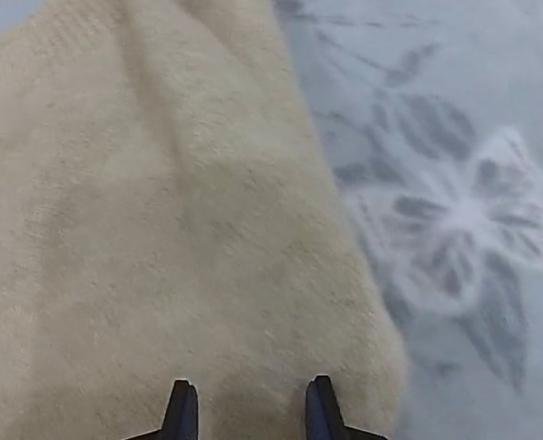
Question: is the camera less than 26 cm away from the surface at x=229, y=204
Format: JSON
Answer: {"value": true}

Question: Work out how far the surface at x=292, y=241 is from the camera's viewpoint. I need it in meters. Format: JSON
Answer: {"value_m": 0.141}

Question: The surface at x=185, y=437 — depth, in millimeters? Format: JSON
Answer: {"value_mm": 92}

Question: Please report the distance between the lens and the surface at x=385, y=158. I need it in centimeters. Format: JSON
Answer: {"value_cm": 17.8}

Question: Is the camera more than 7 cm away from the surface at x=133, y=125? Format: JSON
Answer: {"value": true}

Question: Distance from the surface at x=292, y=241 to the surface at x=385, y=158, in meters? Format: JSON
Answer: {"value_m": 0.058}

